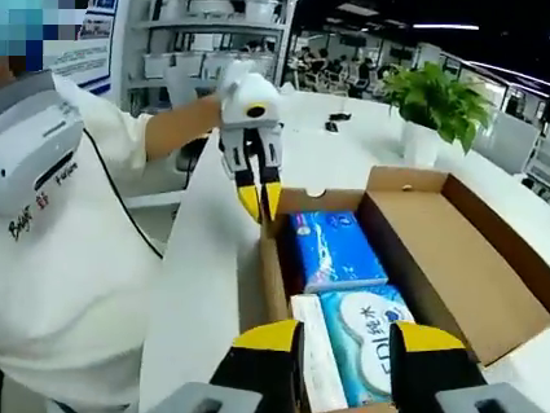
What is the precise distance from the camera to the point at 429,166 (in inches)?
30.31

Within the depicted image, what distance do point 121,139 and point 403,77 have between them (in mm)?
768

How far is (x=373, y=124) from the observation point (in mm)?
1147

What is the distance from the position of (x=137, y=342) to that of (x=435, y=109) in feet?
2.77

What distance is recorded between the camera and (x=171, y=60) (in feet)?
7.32

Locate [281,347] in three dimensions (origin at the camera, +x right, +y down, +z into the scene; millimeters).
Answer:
(0, 51, 90)

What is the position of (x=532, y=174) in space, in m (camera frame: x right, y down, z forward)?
(2.959, -0.380, 2.106)

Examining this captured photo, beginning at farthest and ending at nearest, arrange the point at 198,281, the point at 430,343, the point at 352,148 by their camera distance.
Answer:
1. the point at 352,148
2. the point at 198,281
3. the point at 430,343

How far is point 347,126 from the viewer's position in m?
1.05

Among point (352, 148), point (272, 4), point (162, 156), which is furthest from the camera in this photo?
point (272, 4)

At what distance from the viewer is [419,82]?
649 millimetres

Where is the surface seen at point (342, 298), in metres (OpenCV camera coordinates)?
(0.065, 0.094, 0.259)

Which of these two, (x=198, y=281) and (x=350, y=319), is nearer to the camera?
(x=350, y=319)

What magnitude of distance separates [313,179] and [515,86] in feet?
18.08

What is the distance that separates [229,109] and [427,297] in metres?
0.31

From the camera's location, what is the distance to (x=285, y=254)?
1.255 ft

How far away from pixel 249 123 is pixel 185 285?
0.721 feet

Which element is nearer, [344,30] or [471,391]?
[471,391]

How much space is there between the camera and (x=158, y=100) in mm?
2774

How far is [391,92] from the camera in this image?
2.468 feet

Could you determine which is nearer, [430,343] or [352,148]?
[430,343]

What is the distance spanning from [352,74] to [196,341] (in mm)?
5407

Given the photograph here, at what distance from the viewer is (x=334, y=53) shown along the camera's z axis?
15.385 ft
